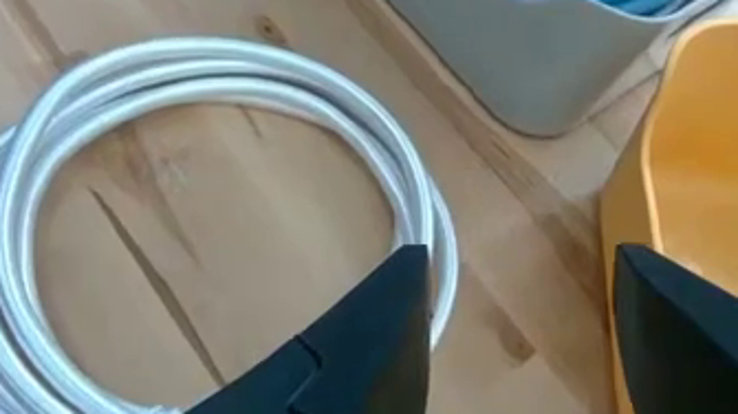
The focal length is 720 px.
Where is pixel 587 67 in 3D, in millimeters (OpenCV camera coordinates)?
(74, -47, 234)

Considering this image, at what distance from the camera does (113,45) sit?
264mm

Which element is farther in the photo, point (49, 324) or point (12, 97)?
point (12, 97)

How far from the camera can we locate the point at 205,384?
0.217 meters

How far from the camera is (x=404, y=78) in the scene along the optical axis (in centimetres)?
28.4

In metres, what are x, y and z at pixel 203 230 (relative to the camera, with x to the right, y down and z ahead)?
(-0.051, 0.007, 0.239)

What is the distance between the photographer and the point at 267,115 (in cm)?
26.3

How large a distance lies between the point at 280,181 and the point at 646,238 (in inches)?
4.82

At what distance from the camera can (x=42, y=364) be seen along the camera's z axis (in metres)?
0.202

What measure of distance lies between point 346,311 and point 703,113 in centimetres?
21.4

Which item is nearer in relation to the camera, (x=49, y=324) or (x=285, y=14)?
(x=49, y=324)

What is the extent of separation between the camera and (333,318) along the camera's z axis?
8.3 centimetres

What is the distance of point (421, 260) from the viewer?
0.102 meters

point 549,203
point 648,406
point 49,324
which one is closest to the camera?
point 648,406

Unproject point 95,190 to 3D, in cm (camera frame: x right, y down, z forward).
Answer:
(-8.4, -0.6, 23.7)

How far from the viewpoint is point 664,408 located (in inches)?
3.56

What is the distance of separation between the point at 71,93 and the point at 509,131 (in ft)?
0.511

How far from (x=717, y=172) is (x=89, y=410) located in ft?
0.785

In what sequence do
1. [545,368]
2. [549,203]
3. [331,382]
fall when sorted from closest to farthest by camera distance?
1. [331,382]
2. [545,368]
3. [549,203]

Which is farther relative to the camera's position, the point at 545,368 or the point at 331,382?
the point at 545,368

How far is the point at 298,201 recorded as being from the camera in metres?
0.250

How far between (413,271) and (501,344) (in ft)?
0.500

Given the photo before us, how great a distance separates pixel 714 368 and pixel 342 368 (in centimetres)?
4.0
